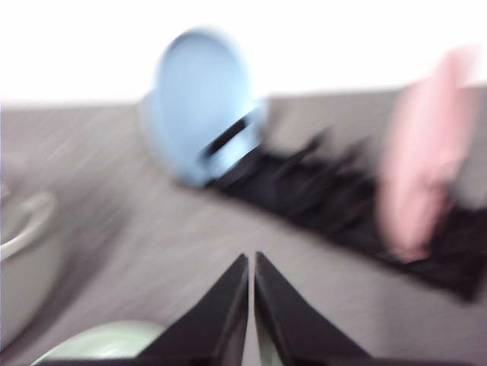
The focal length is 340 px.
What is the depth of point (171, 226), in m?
0.462
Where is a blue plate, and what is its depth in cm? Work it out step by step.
Location: (202, 95)
Edges: (160, 63), (241, 156)
Apparent size = sqrt((241 - 160)**2 + (156 - 63)**2) = 123 px
Physical size ~ 17.7 cm
Depth = focal length * physical size / apparent size = 340 * 17.7 / 123 = 48.9 cm
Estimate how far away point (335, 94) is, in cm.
67.3
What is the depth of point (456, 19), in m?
0.573
